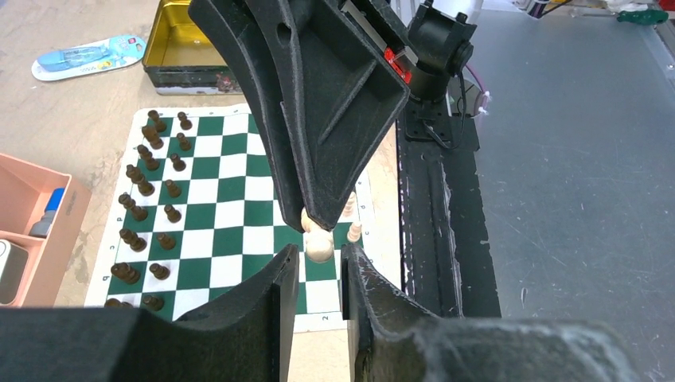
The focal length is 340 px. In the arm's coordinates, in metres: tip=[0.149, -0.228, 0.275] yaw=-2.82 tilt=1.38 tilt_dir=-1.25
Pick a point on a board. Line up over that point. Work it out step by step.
Board: at (231, 232)
Where the gripper would land: (324, 252)
Gap right in the picture ≈ -0.122 m
Gap up in the picture ≈ 0.125 m
Picture right, in the arm's axes = (cos(yaw), sin(yaw)) = (cos(-2.82), sin(-2.82)) = (-0.949, -0.316)
Picture up, in the arm's axes = (-sin(yaw), cos(yaw)) = (0.316, -0.949)
Move = gap right × picture right + gap up × picture up = -0.122 × (-0.949, -0.316) + 0.125 × (0.316, -0.949) = (0.155, -0.080) m
Goal = tip + move = (0.149, -0.228) + (0.155, -0.080) = (0.304, -0.308) m
Distance to move = √(0.155² + (-0.080)²) = 0.174 m
Lined up to begin with (within 0.02 m)? 0.174 ≥ 0.02, so no
